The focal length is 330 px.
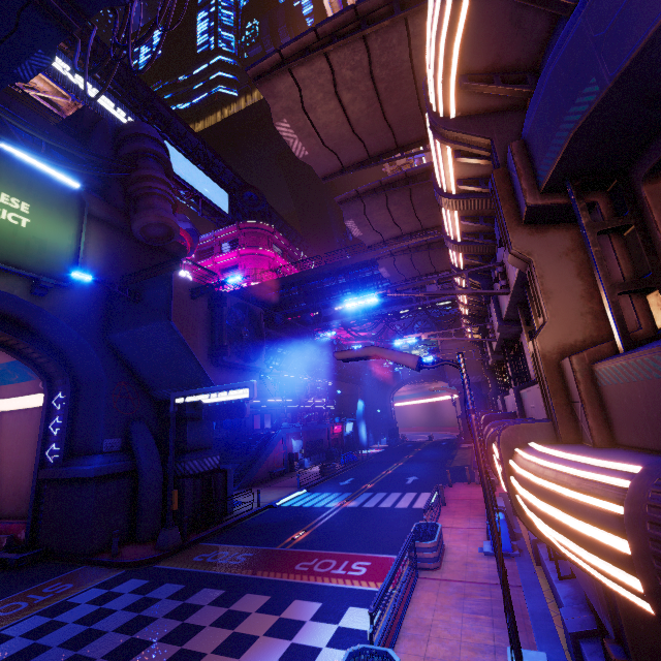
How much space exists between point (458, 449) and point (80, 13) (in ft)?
161

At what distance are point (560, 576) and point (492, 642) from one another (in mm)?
2516

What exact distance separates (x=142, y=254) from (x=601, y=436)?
2458 centimetres

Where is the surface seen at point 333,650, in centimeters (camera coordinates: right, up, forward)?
(6, -766, 792)

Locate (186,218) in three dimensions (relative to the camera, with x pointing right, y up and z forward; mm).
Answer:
(-25352, 19719, 58156)

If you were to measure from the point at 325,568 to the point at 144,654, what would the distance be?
606 centimetres

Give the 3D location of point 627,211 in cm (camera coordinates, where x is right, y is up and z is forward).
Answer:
(245, 99, 273)

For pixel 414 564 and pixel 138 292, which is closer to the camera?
pixel 414 564

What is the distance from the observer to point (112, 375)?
1836cm

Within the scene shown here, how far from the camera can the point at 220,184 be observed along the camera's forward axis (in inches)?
2192

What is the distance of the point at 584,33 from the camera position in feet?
7.64

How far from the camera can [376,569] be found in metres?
11.9

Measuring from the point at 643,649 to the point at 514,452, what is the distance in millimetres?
1627

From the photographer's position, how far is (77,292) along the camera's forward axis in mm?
17500

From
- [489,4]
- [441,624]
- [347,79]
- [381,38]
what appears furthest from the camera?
[441,624]

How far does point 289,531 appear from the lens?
16984 millimetres

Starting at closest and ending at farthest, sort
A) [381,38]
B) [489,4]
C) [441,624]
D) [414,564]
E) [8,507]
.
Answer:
[489,4] → [381,38] → [441,624] → [414,564] → [8,507]

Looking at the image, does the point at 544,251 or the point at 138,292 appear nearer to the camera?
the point at 544,251

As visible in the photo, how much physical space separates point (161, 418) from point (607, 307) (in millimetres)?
22607

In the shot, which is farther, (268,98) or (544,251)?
(268,98)

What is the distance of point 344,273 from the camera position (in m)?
31.7

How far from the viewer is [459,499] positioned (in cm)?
1933

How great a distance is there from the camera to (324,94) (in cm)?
796
